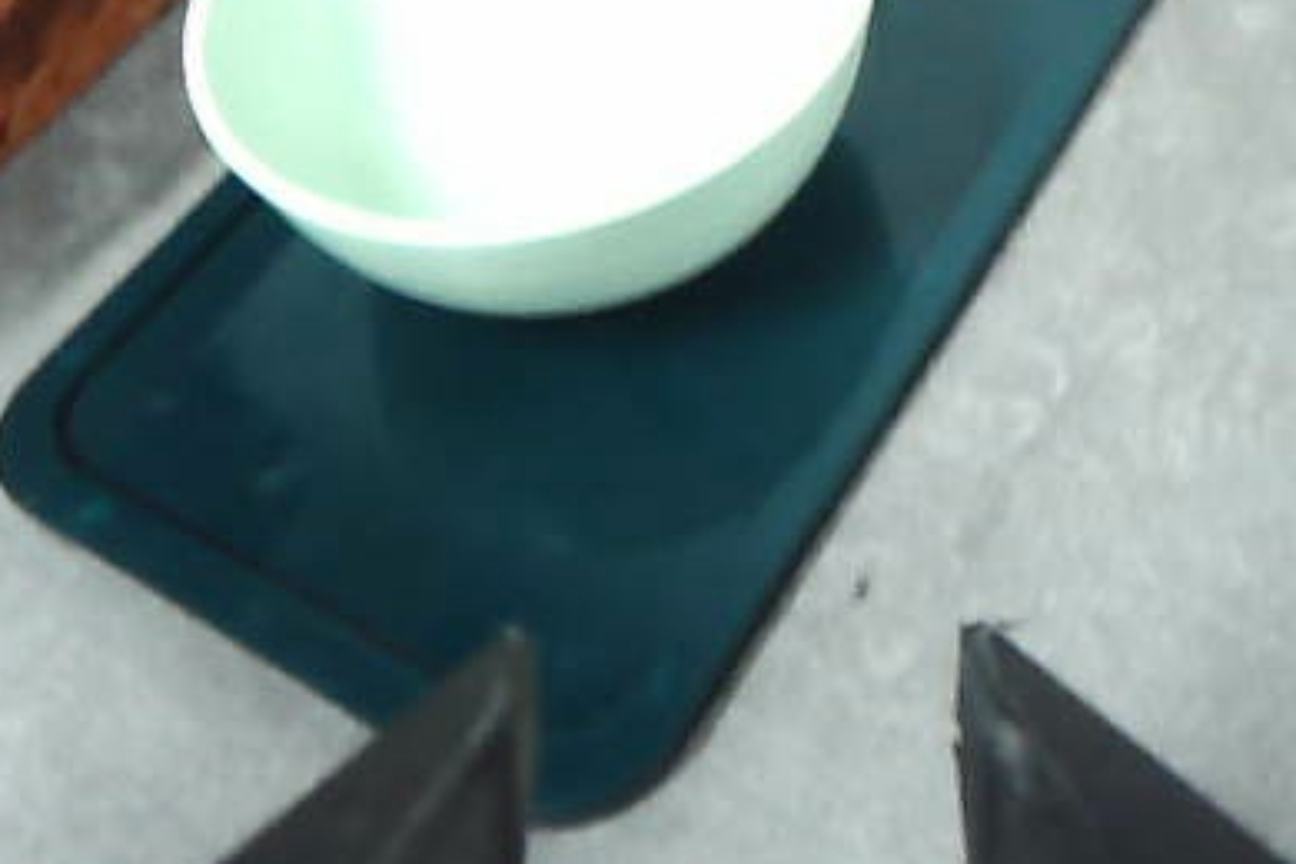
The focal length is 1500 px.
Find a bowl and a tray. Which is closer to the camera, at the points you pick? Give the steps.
Bowl: at (530, 24), depth ≈ 34.2 cm
Tray: at (649, 490), depth ≈ 28.7 cm
Compare the depths: 28.7 < 34.2
Closer to the camera: tray
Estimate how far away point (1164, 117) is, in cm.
32.7
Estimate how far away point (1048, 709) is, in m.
0.11
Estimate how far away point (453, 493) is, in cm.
29.3
